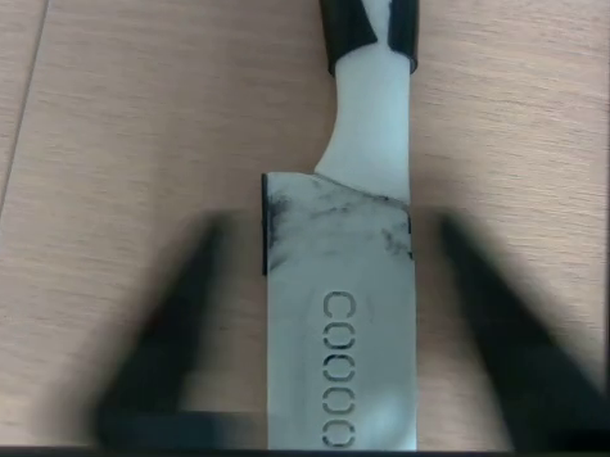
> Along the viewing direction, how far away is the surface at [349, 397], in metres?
0.11 m
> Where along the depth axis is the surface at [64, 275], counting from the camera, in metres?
0.14 m
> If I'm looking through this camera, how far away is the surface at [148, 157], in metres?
0.15 m
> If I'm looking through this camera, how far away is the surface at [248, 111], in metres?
0.15 m
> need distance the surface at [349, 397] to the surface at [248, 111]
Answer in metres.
0.10 m
